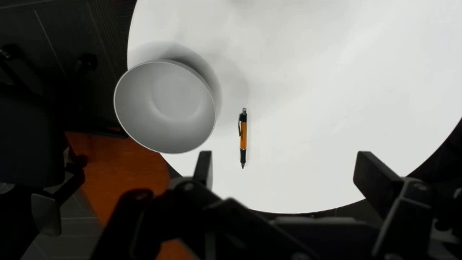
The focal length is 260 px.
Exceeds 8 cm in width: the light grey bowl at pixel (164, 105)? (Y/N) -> Y
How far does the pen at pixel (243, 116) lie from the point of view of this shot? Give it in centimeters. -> Its depth is about 50.6 cm.
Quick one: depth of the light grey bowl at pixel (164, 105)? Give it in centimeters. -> Close to 49.7 cm.
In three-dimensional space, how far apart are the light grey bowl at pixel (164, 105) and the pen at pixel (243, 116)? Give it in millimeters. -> Around 150 mm.
